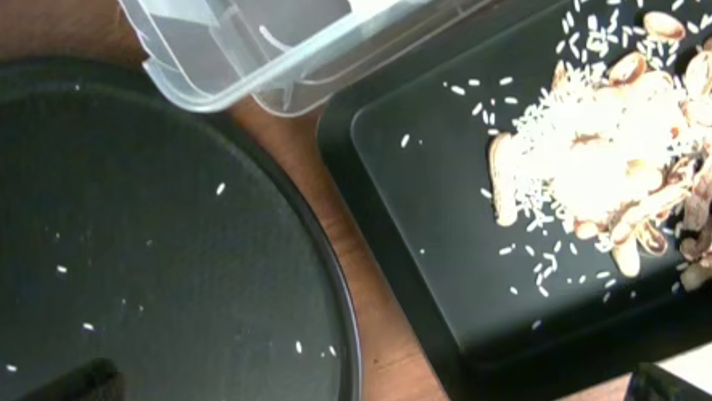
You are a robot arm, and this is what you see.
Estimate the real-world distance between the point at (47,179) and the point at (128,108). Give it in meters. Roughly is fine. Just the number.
0.07
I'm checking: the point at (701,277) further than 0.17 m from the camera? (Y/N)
Y
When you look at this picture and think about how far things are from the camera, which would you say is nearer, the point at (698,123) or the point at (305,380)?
point at (698,123)
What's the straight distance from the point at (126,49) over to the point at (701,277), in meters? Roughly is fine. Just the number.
0.35
